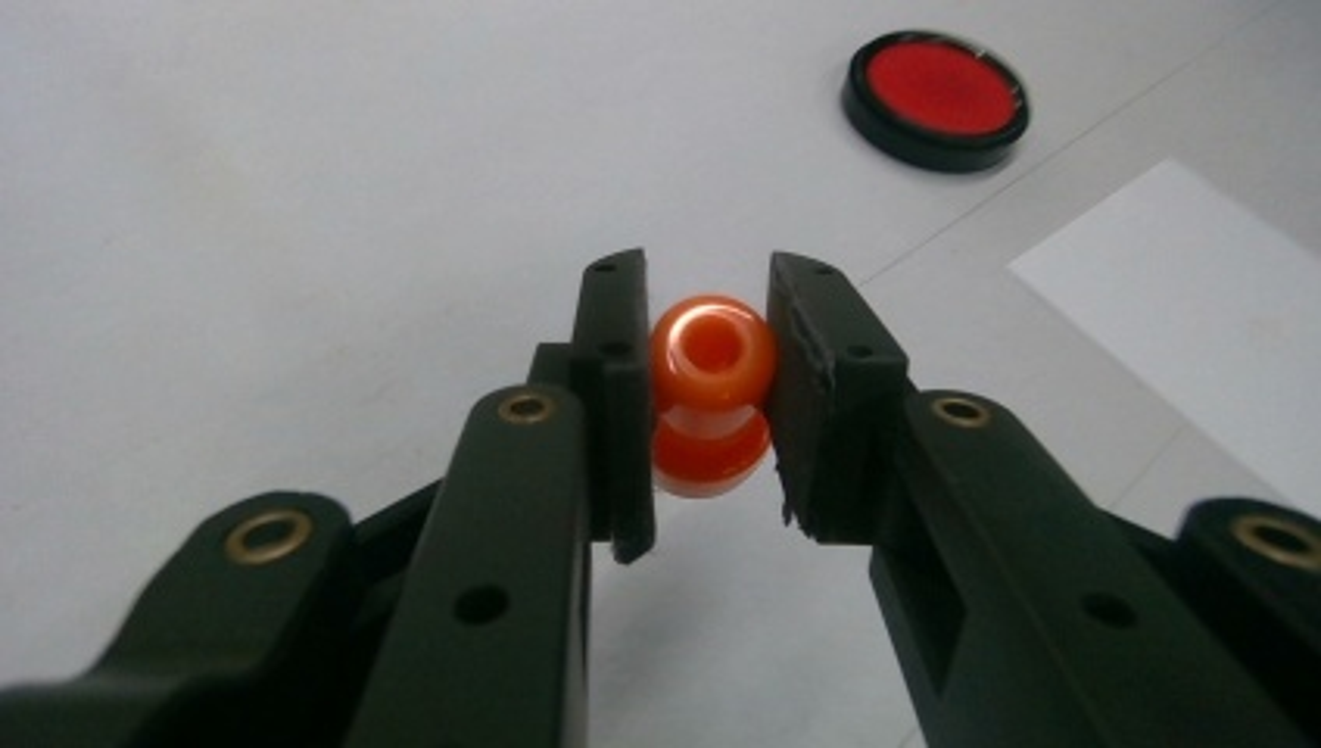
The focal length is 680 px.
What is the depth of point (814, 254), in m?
0.215
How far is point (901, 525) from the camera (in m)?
0.082
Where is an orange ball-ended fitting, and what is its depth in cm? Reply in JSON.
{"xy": [711, 341], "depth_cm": 10.7}
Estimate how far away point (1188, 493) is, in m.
0.183
